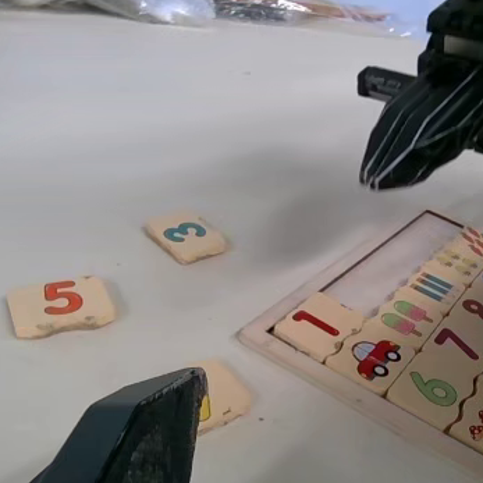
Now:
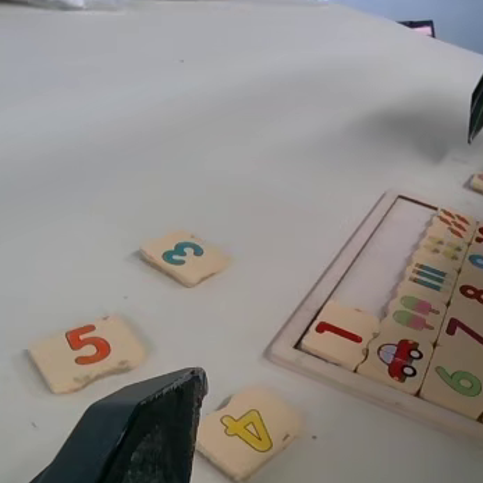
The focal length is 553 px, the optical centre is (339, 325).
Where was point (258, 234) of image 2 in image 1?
[268, 227]
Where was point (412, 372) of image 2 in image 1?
[384, 372]
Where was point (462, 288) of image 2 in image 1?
[466, 302]
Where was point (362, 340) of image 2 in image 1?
[339, 334]
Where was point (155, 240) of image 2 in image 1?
[161, 217]
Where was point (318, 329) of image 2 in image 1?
[295, 317]
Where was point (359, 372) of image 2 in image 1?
[327, 364]
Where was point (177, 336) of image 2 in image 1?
[154, 305]
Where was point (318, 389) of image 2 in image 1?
[279, 374]
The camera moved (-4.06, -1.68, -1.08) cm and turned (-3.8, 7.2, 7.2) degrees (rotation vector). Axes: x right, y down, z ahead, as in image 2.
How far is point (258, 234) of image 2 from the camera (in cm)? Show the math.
Same point in image 1: (268, 227)
Lens distortion: small
Without the rotation = (268, 227) rotated by (3.8, -7.2, -7.2) degrees = (180, 200)
Parallax in x = 180 - 258 = -78 px
Pixels from centre = 180 - 339 = -159 px
Depth = (focal length * move right - pixels from centre * move ahead) / parallax = (553 * (-4.06) - (-159) * (-1.08)) / (-78) = (-2245.18 - 171.72) / (-78) = -2416.9 / (-78) = 31.0 cm
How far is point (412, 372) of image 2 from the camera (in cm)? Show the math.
Same point in image 1: (384, 372)
Lens distortion: small
Without the rotation = (384, 372) rotated by (3.8, -7.2, -7.2) degrees = (318, 334)
Parallax in x = 318 - 412 = -94 px
Pixels from centre = 318 - 339 = -21 px
Depth = (focal length * move right - pixels from centre * move ahead) / parallax = (553 * (-4.06) - (-21) * (-1.08)) / (-94) = (-2245.18 - 22.68) / (-94) = -2267.86 / (-94) = 24.1 cm
